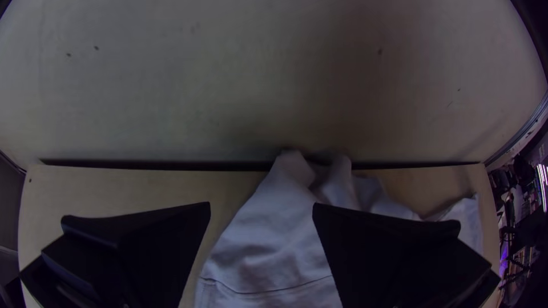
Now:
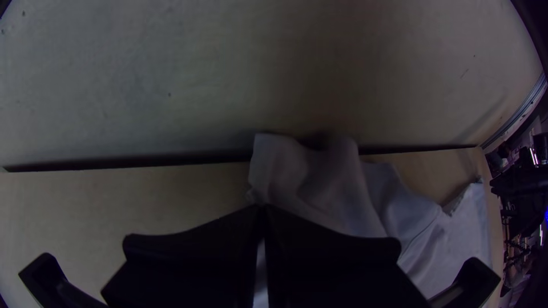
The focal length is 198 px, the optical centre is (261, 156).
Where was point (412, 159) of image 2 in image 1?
[405, 175]
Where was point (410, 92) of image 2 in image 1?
[396, 123]
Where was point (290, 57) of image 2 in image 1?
[302, 105]
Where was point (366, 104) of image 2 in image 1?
[359, 132]
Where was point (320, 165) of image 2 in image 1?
[321, 177]
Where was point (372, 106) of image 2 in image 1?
[364, 134]
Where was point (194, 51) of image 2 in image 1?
[241, 100]
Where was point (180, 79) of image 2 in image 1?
[229, 115]
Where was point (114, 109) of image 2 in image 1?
[175, 128]
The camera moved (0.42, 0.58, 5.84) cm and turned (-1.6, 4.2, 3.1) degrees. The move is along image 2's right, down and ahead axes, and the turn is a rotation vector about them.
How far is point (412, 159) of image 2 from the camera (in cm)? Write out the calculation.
In image 1: (405, 175)
Lens distortion: too large to triangulate
Depth ≈ 20.9 cm
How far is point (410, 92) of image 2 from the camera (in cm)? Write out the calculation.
In image 1: (396, 123)
Lens distortion: too large to triangulate
Depth ≈ 12.8 cm
